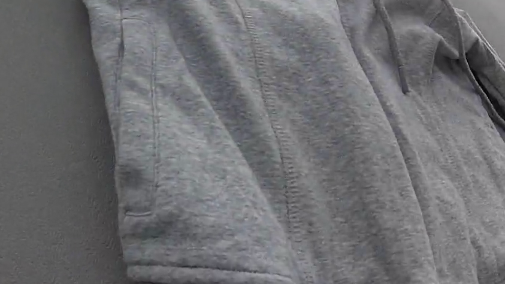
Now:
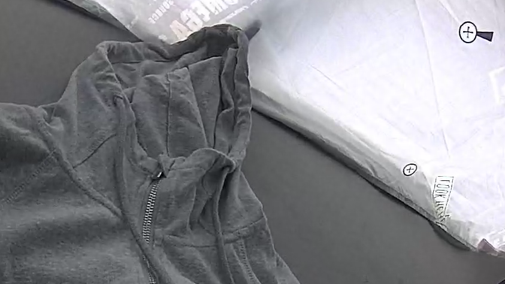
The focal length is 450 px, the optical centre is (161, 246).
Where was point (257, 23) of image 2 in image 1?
out of view
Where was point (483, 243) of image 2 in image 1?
out of view
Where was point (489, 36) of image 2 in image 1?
out of view
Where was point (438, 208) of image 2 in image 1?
out of view
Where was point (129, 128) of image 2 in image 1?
out of view
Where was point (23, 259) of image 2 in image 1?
out of view
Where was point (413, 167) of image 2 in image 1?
out of view
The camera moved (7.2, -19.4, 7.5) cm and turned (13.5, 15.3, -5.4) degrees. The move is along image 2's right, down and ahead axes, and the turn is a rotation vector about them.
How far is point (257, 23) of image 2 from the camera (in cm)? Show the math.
Same point in image 1: out of view, so can't triangulate
Depth ≈ 47.7 cm
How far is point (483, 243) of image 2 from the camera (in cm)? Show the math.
Same point in image 1: out of view, so can't triangulate
Depth ≈ 83.5 cm
